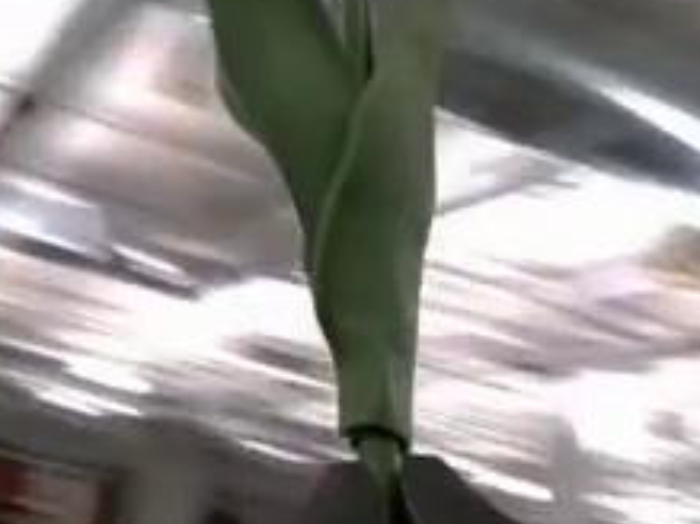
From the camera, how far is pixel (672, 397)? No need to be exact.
Pixel (672, 397) sits about 448 centimeters away.
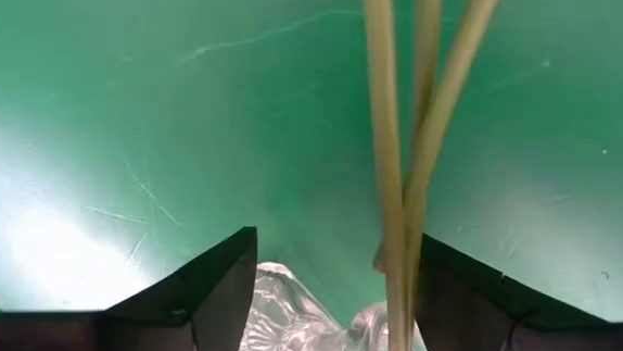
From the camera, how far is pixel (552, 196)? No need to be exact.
Pixel (552, 196) sits about 9 centimeters away.
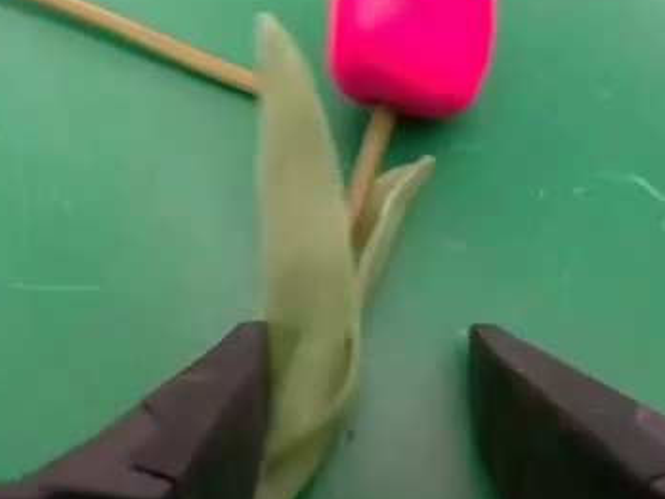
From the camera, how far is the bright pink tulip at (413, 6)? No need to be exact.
The bright pink tulip at (413, 6) sits about 10 centimeters away.
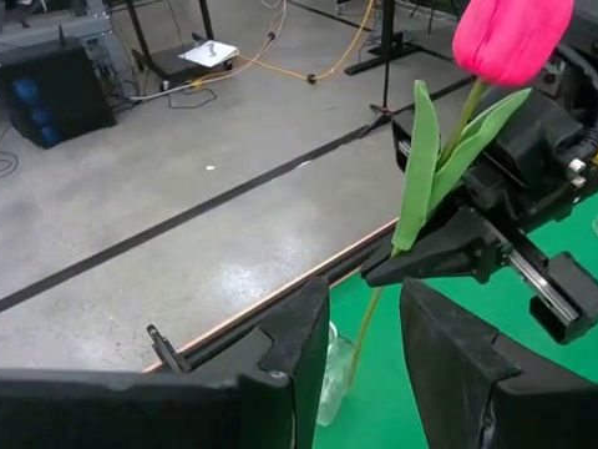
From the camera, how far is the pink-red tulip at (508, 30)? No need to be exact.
The pink-red tulip at (508, 30) sits about 15 centimeters away.
